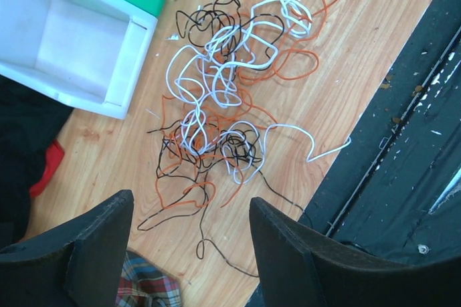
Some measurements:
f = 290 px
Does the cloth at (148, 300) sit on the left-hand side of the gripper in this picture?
Yes.
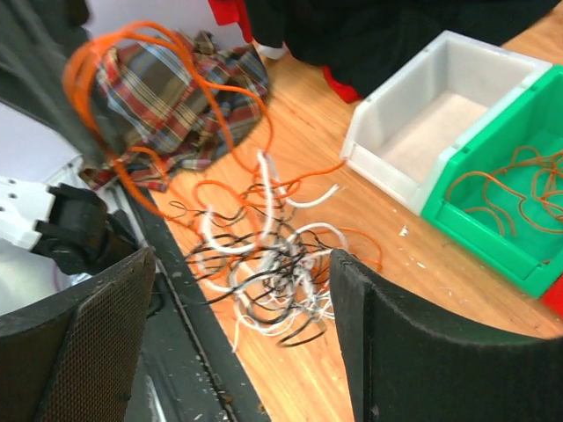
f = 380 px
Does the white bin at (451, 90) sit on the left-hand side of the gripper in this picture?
No.
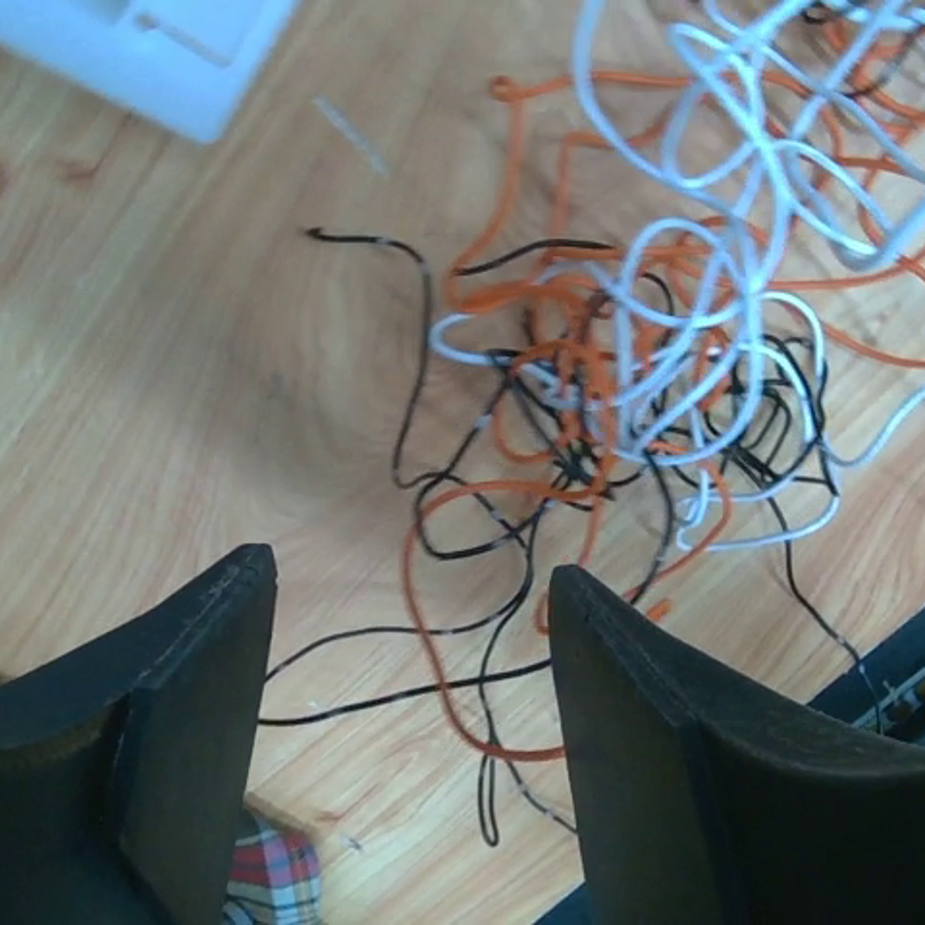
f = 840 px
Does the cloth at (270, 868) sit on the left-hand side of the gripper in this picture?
Yes.
